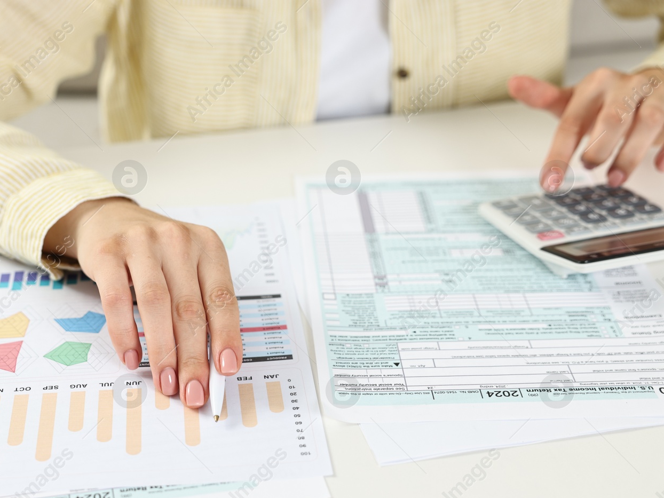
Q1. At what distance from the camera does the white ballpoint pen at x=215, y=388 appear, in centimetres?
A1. 43.8 cm

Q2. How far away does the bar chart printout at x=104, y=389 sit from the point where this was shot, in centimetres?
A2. 45.2 cm

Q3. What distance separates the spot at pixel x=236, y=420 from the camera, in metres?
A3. 0.437 m

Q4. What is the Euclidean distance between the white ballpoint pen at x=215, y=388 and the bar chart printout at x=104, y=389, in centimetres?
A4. 6.4 cm

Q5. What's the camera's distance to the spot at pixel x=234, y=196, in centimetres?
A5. 61.5 cm

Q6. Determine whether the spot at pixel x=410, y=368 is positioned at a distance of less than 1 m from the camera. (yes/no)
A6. yes

